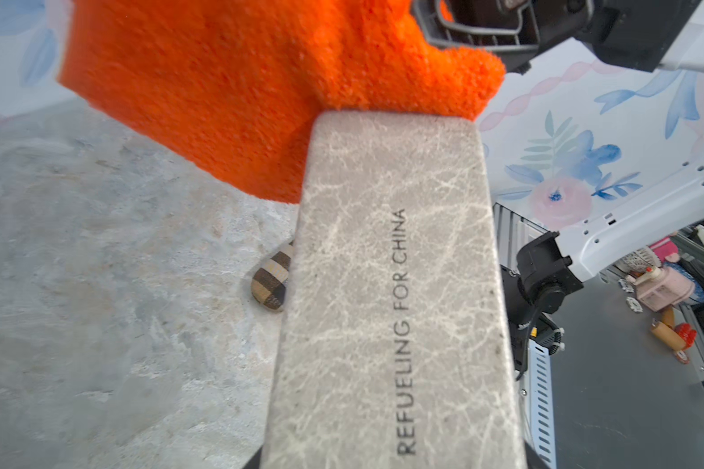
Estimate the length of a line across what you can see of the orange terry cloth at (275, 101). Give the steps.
Physical size ≈ 15.1 cm
Edges: (88, 101), (487, 101)
Size in pixels = 487 − 88 = 399 px
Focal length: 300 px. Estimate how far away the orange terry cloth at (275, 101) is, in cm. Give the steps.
Distance = focal length × physical size / size in pixels = 300 × 15.1 / 399 = 11.4 cm
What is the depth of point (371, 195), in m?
0.10
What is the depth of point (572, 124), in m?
0.60
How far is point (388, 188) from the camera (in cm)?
10.2
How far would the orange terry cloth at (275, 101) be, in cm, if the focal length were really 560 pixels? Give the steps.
Distance = focal length × physical size / size in pixels = 560 × 15.1 / 399 = 21.2 cm
